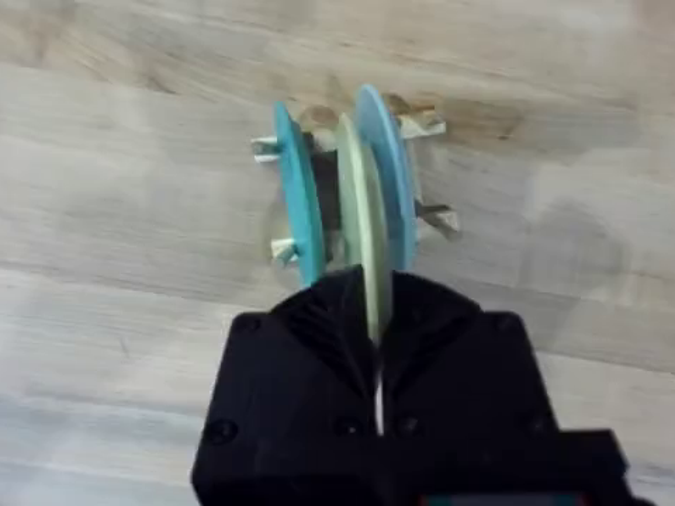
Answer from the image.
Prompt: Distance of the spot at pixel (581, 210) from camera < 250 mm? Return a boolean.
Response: false

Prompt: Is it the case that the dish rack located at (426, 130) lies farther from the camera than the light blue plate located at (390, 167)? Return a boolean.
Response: true

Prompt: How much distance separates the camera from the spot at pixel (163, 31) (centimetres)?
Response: Roughly 34 cm from the viewpoint.

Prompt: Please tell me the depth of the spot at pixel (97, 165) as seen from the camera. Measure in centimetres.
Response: Estimated at 35 cm.

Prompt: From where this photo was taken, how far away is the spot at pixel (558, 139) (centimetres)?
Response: Approximately 34 cm.

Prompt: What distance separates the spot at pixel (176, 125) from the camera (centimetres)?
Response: Roughly 35 cm.

